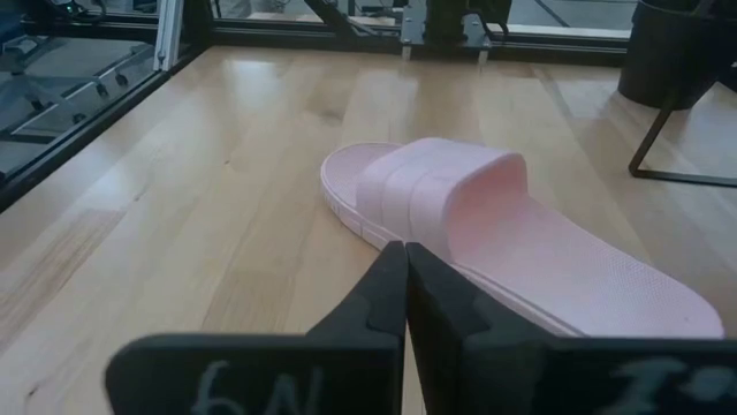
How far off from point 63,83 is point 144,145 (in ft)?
8.033

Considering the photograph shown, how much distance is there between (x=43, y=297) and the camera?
215 millimetres

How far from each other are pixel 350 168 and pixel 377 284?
0.726 ft

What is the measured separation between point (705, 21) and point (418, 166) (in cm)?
35.0

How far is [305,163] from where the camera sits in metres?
0.328

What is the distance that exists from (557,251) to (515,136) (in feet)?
0.587

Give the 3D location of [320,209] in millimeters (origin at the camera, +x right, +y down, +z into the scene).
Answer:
(-33, 3, 281)

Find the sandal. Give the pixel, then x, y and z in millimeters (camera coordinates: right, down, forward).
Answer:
(495, 231), at (83, 16, 236)

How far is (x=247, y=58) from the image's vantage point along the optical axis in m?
0.522

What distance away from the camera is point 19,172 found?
0.302 m

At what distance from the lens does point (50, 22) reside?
0.549m

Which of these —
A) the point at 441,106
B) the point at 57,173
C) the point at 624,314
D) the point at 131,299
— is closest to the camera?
the point at 624,314

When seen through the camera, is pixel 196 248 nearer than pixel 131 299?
No

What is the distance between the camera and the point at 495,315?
6.5 cm

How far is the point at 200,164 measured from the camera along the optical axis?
323 mm

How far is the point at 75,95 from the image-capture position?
2105mm

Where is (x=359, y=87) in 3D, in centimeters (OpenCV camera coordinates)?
(-0.7, -14.4, 45.5)

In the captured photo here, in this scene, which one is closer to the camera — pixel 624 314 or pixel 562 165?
pixel 624 314
